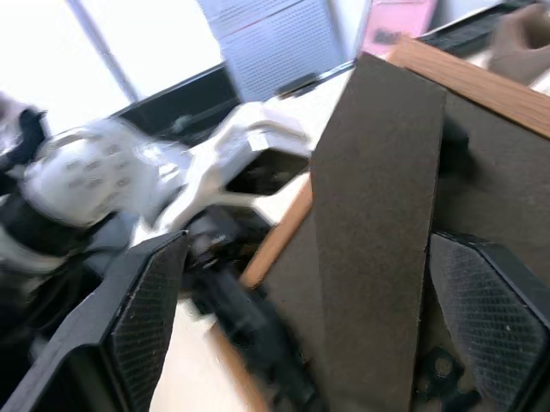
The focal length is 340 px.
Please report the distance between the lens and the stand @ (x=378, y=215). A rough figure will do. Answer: 11 cm.
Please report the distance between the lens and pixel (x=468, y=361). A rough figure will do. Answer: 8 cm.
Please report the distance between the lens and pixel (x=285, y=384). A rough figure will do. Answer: 15 cm.
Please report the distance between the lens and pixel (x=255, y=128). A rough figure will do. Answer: 16 cm.
